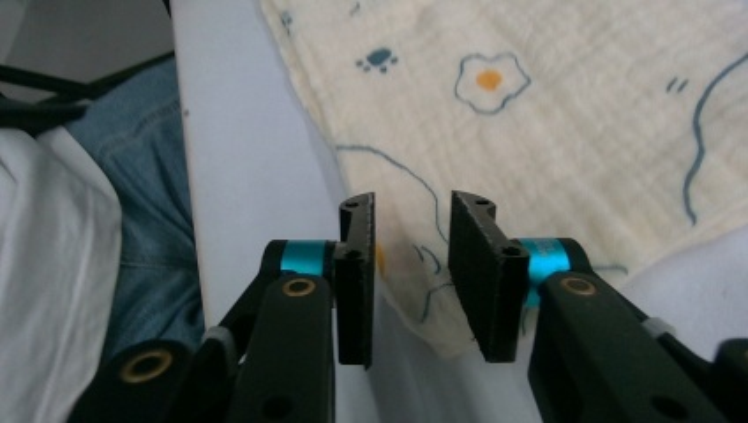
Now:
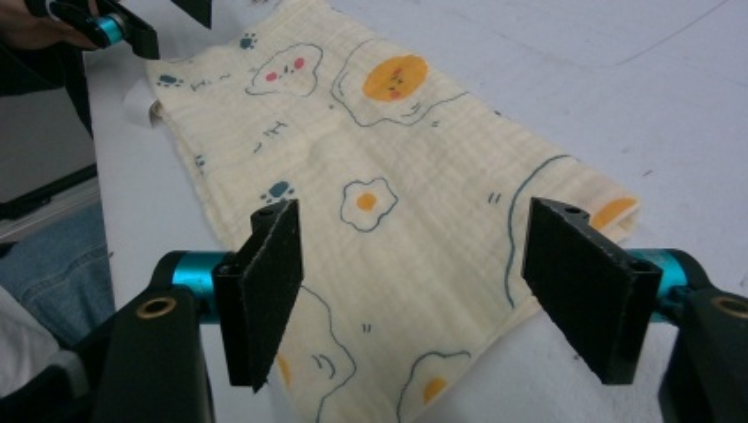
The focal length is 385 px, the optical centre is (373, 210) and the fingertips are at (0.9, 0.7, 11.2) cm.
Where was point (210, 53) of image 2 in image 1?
out of view
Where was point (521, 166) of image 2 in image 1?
[725, 46]
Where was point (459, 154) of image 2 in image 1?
[628, 27]
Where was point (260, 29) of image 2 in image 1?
out of view
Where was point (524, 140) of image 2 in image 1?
[735, 12]
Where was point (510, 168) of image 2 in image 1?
[707, 48]
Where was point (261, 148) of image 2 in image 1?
[360, 10]
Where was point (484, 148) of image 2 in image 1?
[668, 21]
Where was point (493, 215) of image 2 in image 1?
[671, 108]
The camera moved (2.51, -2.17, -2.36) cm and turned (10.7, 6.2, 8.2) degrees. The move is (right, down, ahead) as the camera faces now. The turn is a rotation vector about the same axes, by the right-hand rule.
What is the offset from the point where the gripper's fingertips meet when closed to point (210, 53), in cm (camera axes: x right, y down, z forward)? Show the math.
Match in image 1: out of view, so can't triangulate
Depth ≈ 29.5 cm
Right of the camera ≈ -12.6 cm
Down from the camera ≈ -12.2 cm
Offset = (right, down, depth) − fingertips = (-12.6, -12.2, 29.5) − (0.9, 0.7, 11.2) = (-13.5, -12.9, 18.3) cm
Between the fingers? no
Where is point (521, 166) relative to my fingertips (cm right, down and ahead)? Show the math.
Match in image 1: (725, 46)
Lens distortion: small
Without the rotation = (725, 46) rotated by (-10.7, -6.2, -8.2) degrees = (619, 97)
Parallax in x = 619 − 521 = 98 px
Pixels from centre = 619 − 373 = 246 px
Depth = (focal length × move right − pixels from centre × move ahead) ÷ parallax = (385 × 2.51 − 246 × (-2.36)) ÷ 98 = (966.35 − (-580.56)) ÷ 98 = 1546.91 ÷ 98 = 15.8 cm
Right of the camera = (x − centre x) × depth ÷ focal length = (521 − 373) × 15.8 ÷ 385 = 6.1 cm
Down from the camera = (y − centre y) × depth ÷ focal length = (166 − 210) × 15.8 ÷ 385 = -1.8 cm
Offset = (right, down, depth) − fingertips = (6.1, -1.8, 15.8) − (0.9, 0.7, 11.2) = (5.2, -2.5, 4.6) cm
Between the fingers? no
